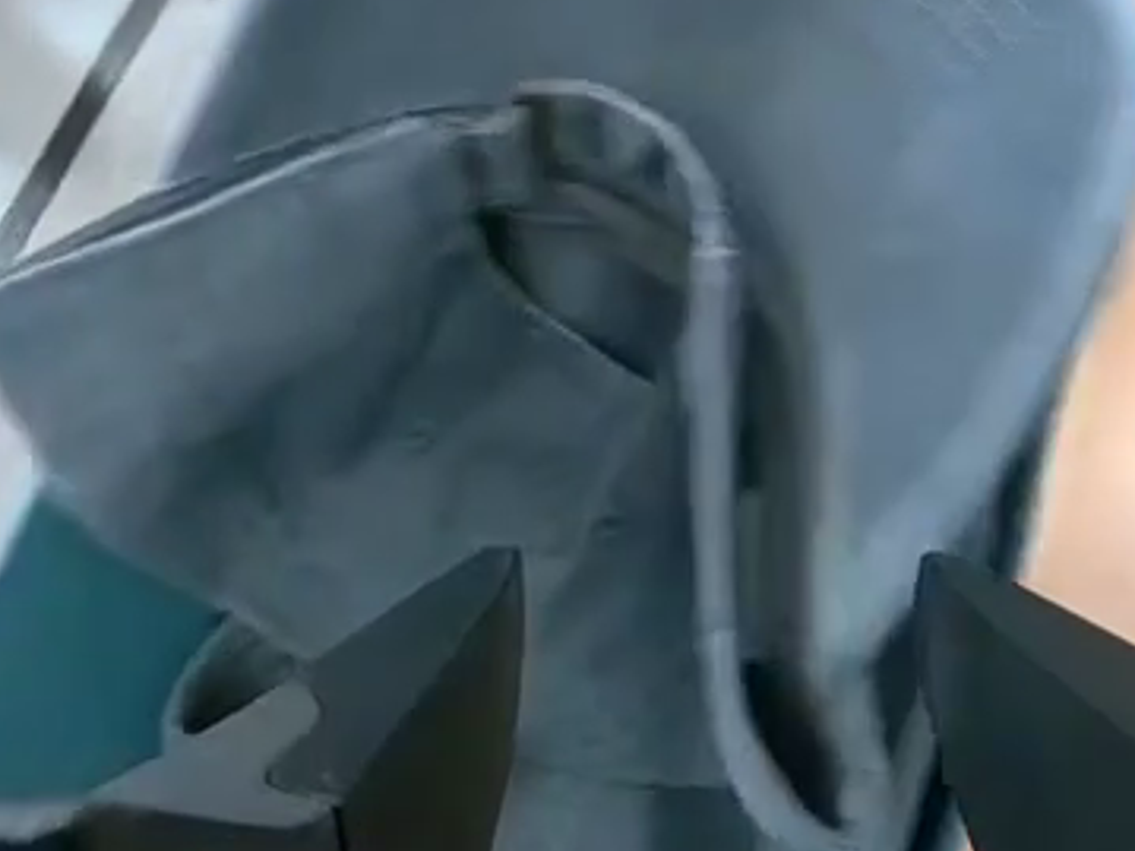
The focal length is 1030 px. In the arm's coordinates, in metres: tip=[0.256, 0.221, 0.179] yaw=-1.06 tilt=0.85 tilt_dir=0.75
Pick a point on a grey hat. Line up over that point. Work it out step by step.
Grey hat: at (573, 390)
Where the gripper would land: (820, 722)
Error right in the picture ≈ -0.053 m
Error up in the picture ≈ 0.082 m
Picture right, in the arm's axes = (cos(yaw), sin(yaw)) = (cos(-1.06), sin(-1.06)) = (0.489, -0.872)
Picture up, in the arm's axes = (-sin(yaw), cos(yaw)) = (0.872, 0.489)
Move = error right × picture right + error up × picture up = -0.053 × (0.489, -0.872) + 0.082 × (0.872, 0.489) = (0.046, 0.086) m
Target = tip + move = (0.256, 0.221) + (0.046, 0.086) = (0.302, 0.307) m
Distance to move = √(0.046² + 0.086²) = 0.098 m
Lined up before the move (within 0.02 m)? 0.098 ≥ 0.02, so no
